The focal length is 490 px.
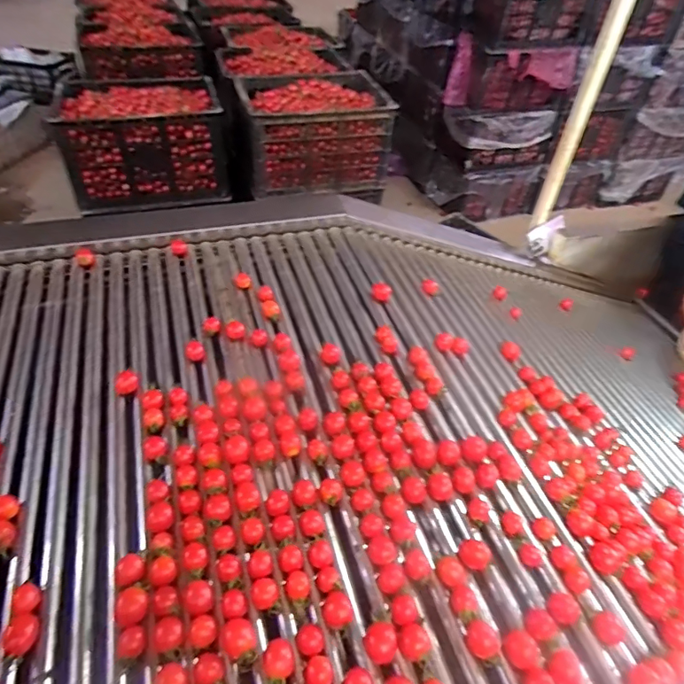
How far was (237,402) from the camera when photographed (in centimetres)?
64.8

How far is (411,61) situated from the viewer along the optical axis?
7.999 ft

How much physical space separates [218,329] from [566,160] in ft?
3.006

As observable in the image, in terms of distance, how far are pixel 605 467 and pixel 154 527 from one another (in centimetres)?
61.9

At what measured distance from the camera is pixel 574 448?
70.8 cm

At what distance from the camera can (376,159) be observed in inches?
63.82

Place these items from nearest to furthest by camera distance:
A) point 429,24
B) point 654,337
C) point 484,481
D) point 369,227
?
point 484,481 → point 369,227 → point 654,337 → point 429,24

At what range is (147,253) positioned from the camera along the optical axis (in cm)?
86.0

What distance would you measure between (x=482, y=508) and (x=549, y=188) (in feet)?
3.038

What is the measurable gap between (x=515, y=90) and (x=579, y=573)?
6.936ft

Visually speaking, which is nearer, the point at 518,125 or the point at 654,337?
the point at 654,337

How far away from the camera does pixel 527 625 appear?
494 millimetres

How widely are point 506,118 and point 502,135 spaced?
7.5 centimetres

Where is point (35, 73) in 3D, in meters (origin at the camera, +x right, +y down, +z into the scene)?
(-1.368, -1.202, 2.204)

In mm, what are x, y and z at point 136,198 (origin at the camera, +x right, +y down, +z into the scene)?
(-599, -418, 1439)

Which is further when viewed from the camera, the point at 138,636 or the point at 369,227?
the point at 369,227

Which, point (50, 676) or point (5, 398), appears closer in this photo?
point (50, 676)

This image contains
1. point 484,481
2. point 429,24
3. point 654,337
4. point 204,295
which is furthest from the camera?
point 429,24

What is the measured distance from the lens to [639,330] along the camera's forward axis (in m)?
1.264

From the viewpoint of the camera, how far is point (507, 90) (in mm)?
2109

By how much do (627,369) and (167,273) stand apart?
95.6 centimetres

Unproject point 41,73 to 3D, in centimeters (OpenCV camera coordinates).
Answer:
(-136.3, -121.4, 223.5)

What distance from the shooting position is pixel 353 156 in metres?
1.579
